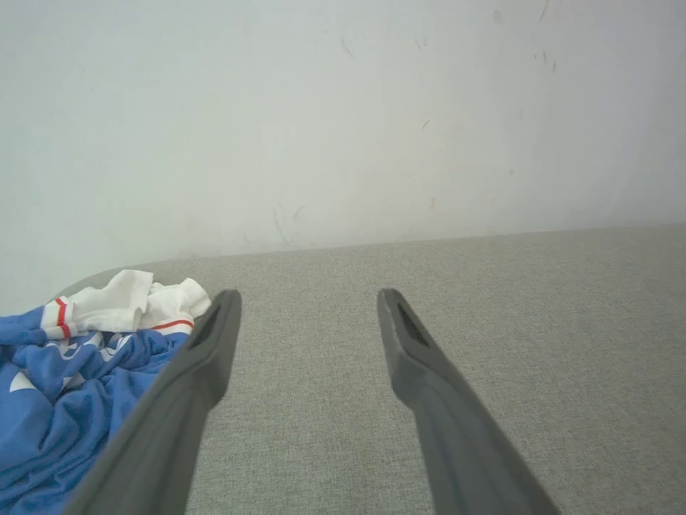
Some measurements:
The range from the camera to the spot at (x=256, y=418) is 0.248 m.
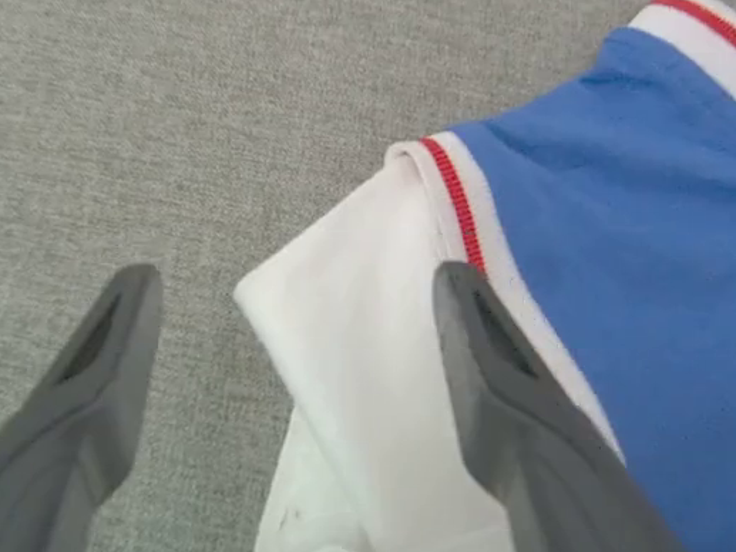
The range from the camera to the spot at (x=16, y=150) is 0.155 m.
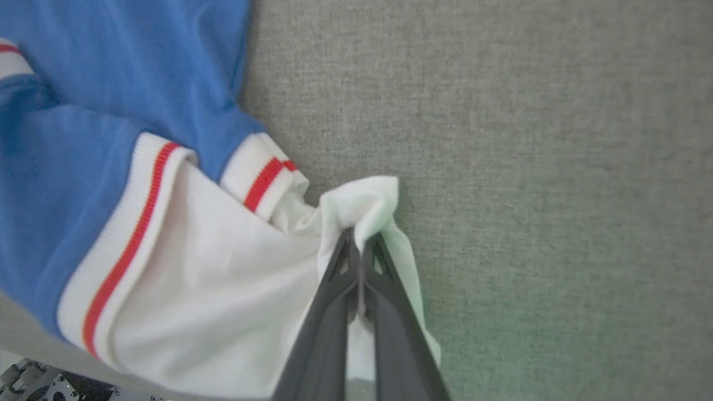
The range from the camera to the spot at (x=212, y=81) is 0.089 m.
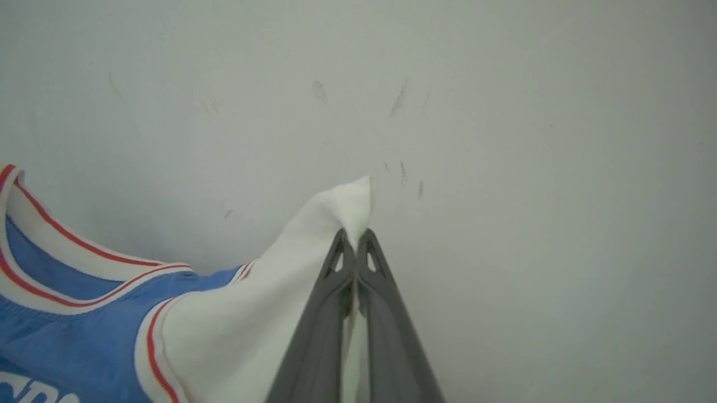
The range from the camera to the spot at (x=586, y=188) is 0.205 m.
